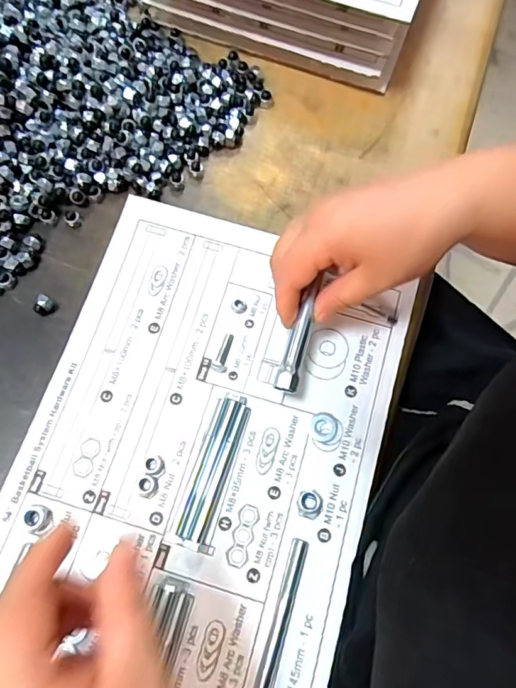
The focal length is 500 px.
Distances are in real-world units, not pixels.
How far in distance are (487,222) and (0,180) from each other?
0.36m

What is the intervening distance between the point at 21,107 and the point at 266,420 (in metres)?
0.32

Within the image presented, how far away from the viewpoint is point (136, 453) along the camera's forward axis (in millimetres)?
350

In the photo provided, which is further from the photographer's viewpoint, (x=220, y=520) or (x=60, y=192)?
(x=60, y=192)

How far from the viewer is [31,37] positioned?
1.364 feet

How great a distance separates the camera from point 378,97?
0.48m

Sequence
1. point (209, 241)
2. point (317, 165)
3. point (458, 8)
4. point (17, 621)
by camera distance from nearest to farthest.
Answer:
1. point (17, 621)
2. point (209, 241)
3. point (317, 165)
4. point (458, 8)

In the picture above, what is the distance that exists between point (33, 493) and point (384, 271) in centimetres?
27.3

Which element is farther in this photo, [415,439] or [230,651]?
[415,439]

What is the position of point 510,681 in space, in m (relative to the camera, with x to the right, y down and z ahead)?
(0.081, 0.108, 0.162)

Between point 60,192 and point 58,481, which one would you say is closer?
point 58,481

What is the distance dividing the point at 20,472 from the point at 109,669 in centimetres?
19.1

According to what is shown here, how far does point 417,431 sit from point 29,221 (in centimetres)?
34.8

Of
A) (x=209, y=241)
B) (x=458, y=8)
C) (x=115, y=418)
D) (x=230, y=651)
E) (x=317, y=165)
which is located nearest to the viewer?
(x=230, y=651)

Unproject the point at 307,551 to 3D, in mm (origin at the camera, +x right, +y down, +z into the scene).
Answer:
(32, 136, 331)

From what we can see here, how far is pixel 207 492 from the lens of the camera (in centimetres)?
33.9

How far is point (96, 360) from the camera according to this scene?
1.207 ft

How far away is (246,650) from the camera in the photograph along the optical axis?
1.028 feet

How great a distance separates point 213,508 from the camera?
33.8 cm

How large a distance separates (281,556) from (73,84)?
15.76 inches

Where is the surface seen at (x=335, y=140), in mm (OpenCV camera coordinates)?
(71, -188, 457)

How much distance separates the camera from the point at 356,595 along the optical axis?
1.047 ft

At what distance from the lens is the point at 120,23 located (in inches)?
18.42
